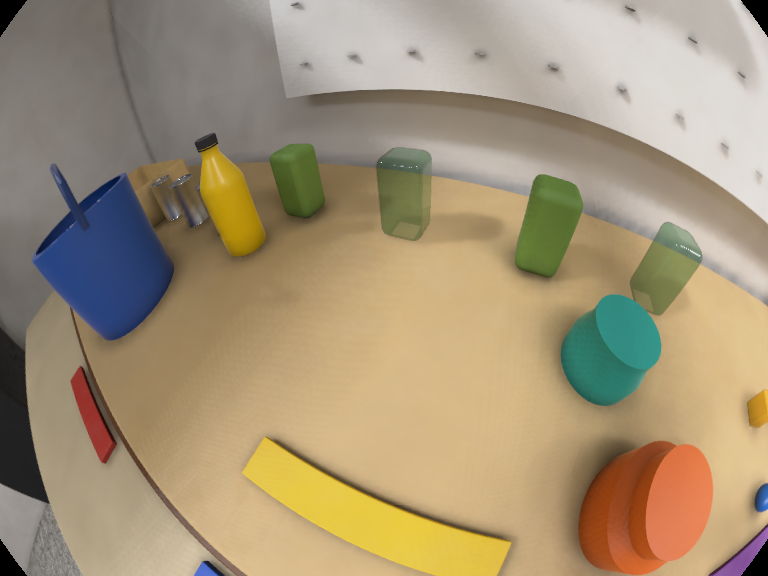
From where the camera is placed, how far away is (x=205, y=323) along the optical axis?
35.5cm

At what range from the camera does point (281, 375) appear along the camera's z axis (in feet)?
0.974

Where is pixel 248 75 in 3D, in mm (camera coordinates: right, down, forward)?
(-419, -658, 604)

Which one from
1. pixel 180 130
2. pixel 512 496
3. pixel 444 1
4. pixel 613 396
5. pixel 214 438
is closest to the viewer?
pixel 512 496

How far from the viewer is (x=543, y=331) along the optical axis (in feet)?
1.014

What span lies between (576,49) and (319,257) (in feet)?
1.883

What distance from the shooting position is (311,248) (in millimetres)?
451

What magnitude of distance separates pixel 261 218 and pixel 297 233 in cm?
12.6

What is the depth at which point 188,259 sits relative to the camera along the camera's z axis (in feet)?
1.545

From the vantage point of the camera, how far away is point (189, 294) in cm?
40.1

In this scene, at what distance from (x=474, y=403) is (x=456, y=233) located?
11.32 inches

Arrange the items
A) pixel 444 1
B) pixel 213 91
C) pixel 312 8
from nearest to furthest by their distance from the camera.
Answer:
pixel 444 1 < pixel 312 8 < pixel 213 91

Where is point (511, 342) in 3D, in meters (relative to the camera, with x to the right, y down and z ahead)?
(0.154, 0.066, 0.304)

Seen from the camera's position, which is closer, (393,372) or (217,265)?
(393,372)

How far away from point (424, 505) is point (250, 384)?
232 mm

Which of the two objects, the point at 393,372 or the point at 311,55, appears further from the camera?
the point at 311,55

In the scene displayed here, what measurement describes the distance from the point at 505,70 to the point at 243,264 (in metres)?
0.578

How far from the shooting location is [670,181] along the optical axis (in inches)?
13.29

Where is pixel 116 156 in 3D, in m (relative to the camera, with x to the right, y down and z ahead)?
(-1.552, -0.763, 0.928)

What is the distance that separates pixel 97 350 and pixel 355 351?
1.733ft

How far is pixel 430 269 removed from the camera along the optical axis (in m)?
0.397

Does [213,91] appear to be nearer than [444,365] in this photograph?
No

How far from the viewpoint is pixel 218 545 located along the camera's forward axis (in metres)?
0.156
